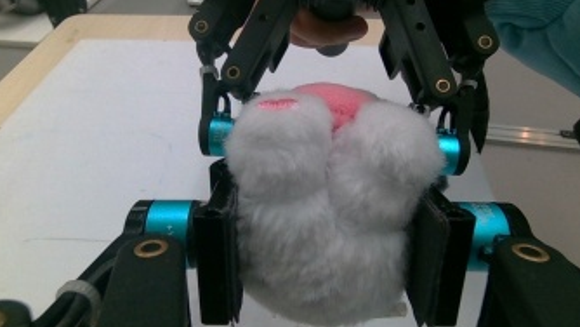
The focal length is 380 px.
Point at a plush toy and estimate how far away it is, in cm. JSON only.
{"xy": [334, 157], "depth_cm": 8.2}
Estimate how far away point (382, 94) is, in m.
0.435
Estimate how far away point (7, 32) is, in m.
1.873
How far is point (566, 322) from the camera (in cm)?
5.4
